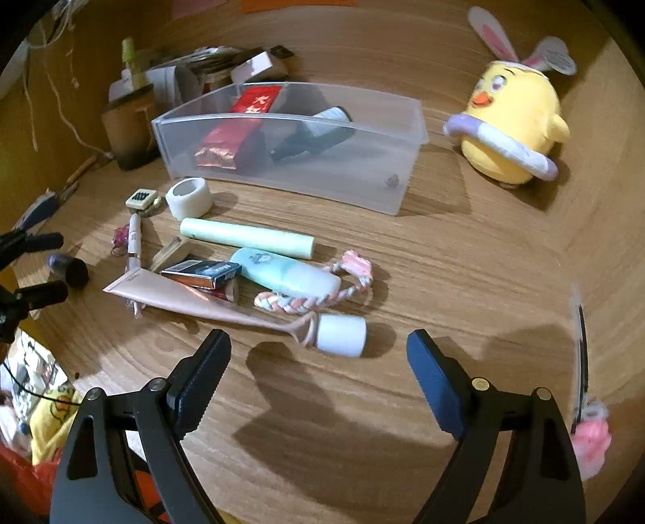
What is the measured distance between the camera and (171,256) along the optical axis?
15.3 centimetres

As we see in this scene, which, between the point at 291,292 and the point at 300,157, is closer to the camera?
the point at 291,292

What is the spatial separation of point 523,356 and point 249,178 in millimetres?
272

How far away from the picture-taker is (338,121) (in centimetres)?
15.2

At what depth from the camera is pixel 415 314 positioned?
14.3cm

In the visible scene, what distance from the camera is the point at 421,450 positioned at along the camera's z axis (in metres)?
0.092

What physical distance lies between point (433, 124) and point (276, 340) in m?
0.414

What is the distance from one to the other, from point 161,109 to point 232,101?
0.414 feet

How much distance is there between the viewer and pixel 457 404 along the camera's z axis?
0.060m

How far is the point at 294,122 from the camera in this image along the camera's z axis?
0.159m

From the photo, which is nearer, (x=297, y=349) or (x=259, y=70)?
(x=297, y=349)

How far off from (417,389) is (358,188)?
0.152 m

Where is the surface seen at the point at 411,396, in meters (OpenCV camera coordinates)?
(0.049, 0.067, 0.112)

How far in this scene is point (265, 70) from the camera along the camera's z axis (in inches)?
11.30

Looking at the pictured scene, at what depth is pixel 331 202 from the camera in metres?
0.210

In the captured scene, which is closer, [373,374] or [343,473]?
[343,473]

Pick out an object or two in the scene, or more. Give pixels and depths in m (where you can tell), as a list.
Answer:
- pale green stick [246,238]: 0.164 m
- white-capped pink tube [225,306]: 0.119 m
- braided cord [306,302]

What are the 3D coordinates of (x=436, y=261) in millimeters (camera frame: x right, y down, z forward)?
(88, -4, 170)
